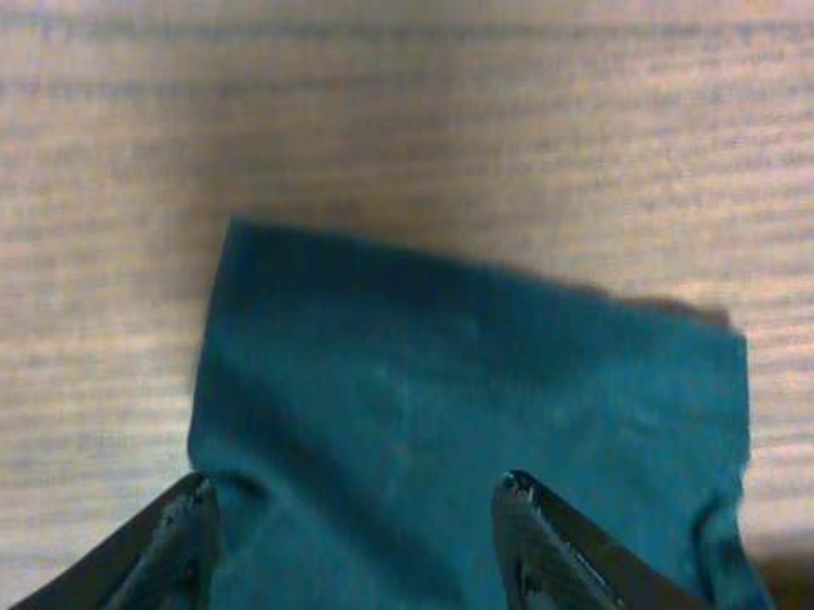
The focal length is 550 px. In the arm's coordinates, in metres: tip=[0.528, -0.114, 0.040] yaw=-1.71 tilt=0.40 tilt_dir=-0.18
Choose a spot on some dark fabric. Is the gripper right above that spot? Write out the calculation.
Dark fabric: at (411, 373)
Going straight down, the gripper lands at: (349, 427)
Gap right in the picture ≈ 0.015 m
Gap up in the picture ≈ 0.014 m
Picture right, in the arm's axes = (cos(yaw), sin(yaw)) = (cos(-1.71), sin(-1.71)) = (-0.139, -0.990)
Picture up, in the arm's axes = (-sin(yaw), cos(yaw)) = (0.990, -0.139)
Move = gap right · picture right + gap up · picture up = 0.015 · (-0.139, -0.990) + 0.014 · (0.990, -0.139) = (0.012, -0.017) m
Goal = tip + move = (0.528, -0.114) + (0.012, -0.017) = (0.540, -0.131) m
Length of the move = √(0.012² + (-0.017)²) = 0.021 m
Lined up (within 0.02 m)? 0.021 ≥ 0.02, so no
